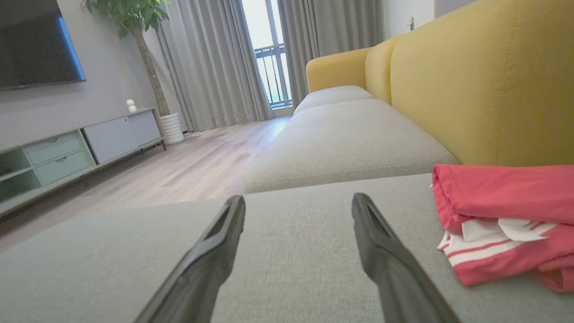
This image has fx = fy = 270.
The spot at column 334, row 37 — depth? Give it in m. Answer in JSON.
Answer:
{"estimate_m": 3.445}
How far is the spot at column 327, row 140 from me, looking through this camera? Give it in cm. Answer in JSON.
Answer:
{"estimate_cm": 79.2}
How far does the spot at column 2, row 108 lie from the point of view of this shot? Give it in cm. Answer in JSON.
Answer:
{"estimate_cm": 191.8}
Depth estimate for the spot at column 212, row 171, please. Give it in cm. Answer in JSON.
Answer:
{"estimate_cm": 202.0}
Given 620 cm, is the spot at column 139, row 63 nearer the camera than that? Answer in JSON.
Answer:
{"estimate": true}
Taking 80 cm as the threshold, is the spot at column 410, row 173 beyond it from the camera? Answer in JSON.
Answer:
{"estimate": false}
